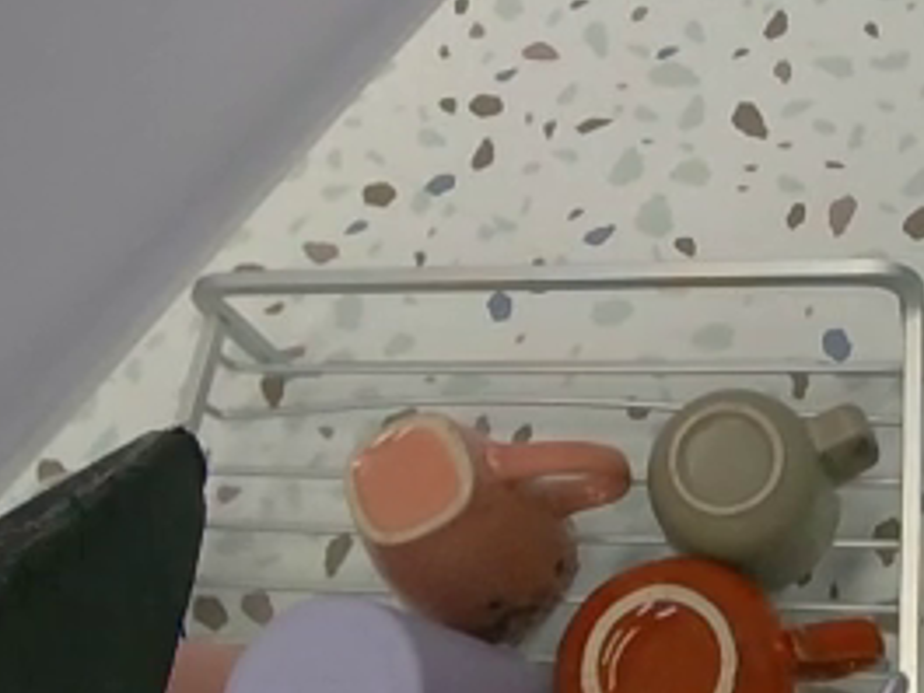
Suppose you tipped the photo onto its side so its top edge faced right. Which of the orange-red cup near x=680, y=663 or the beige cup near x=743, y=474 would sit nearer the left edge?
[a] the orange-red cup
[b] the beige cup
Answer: [a] the orange-red cup
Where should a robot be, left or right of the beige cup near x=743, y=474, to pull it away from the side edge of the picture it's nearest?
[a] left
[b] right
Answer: [a] left
